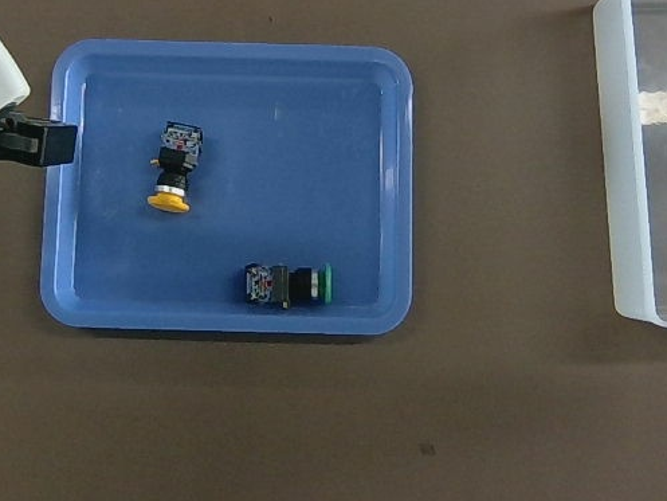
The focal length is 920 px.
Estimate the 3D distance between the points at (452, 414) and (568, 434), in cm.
10.9
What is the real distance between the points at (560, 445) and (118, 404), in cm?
41.2
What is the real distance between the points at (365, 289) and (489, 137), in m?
0.190
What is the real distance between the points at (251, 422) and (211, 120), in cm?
28.7
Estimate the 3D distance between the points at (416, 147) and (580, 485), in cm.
34.8
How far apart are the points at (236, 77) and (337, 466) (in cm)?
38.0
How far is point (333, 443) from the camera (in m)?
0.850
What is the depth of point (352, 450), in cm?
85.1
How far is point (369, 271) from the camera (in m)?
0.864
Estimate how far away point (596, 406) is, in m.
0.855
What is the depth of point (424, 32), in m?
0.901
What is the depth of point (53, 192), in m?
0.851
